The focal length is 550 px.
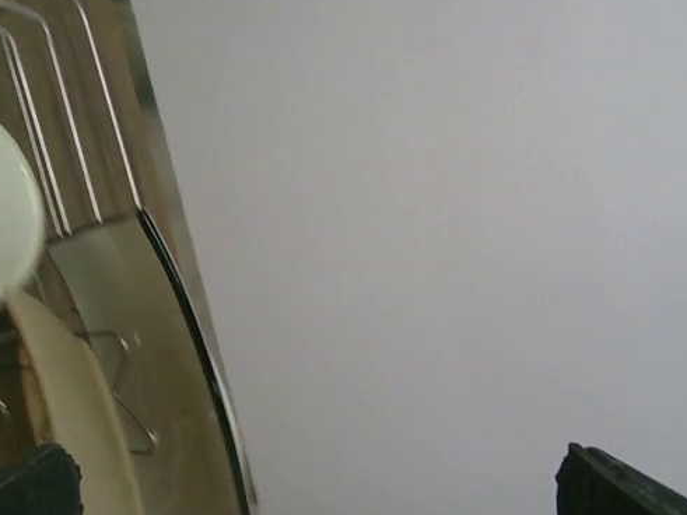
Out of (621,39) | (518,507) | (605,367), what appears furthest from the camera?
(518,507)

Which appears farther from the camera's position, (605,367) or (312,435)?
(312,435)

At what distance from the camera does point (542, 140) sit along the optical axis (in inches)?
18.31

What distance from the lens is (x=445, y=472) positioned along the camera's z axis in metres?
0.542

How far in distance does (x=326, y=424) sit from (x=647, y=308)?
0.317 meters

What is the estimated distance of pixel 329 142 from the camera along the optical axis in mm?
507

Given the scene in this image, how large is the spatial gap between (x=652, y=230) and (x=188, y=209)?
423 millimetres

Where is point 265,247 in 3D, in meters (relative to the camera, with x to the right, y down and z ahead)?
(-0.079, -0.010, 0.542)

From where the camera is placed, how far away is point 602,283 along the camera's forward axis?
0.475m

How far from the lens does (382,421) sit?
547mm

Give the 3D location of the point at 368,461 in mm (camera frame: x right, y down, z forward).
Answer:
(26, 212, 560)

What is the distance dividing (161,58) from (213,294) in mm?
240

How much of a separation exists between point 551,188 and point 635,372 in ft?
0.581

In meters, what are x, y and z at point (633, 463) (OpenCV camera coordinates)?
(0.261, 0.187, 0.497)

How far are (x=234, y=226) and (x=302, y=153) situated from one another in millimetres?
102

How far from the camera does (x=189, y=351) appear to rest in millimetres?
206

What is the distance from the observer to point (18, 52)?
39.5cm

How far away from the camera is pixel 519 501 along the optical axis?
529 millimetres

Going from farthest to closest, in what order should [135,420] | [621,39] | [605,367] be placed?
[605,367] > [621,39] > [135,420]

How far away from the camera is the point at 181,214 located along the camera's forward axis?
377 millimetres

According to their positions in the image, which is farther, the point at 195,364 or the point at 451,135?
the point at 451,135

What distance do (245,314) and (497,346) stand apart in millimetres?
250
